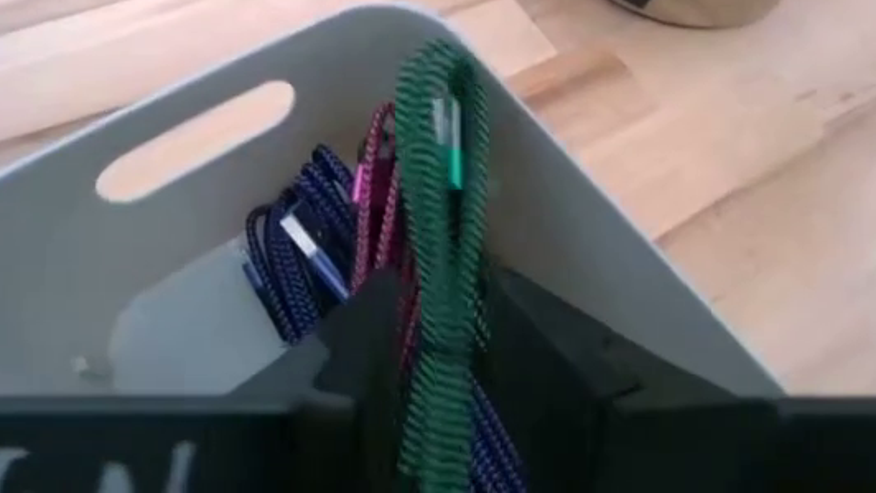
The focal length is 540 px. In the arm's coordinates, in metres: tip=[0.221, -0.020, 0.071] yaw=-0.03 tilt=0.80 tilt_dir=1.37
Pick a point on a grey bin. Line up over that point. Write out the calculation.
Grey bin: at (50, 277)
Going straight down, the gripper lands at: (384, 362)
Error right in the picture ≈ -0.101 m
Error up in the picture ≈ 0.015 m
Picture right, in the arm's axes = (cos(yaw), sin(yaw)) = (cos(-0.03), sin(-0.03)) = (1.000, -0.030)
Picture up, in the arm's axes = (-sin(yaw), cos(yaw)) = (0.030, 1.000)
Move = error right * picture right + error up * picture up = -0.101 * (1.000, -0.030) + 0.015 * (0.030, 1.000) = (-0.101, 0.018) m
Target = tip + move = (0.221, -0.020) + (-0.101, 0.018) = (0.120, -0.002) m
Length of the move = sqrt((-0.101)^2 + 0.018^2) = 0.103 m
Lined up before moving (within 0.02 m)? 0.103 >= 0.02, so no
